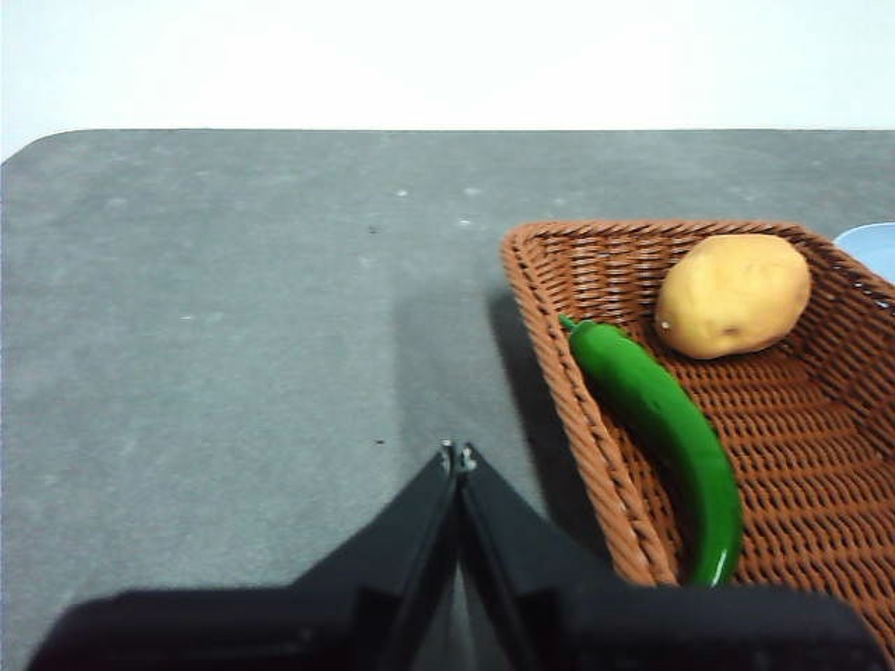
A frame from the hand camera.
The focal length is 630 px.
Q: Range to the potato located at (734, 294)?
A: 0.315 metres
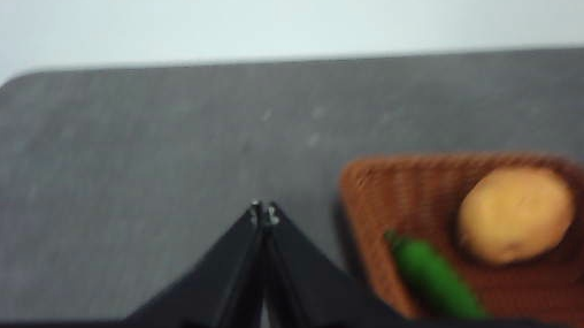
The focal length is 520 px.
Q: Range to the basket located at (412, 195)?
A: 0.427 metres
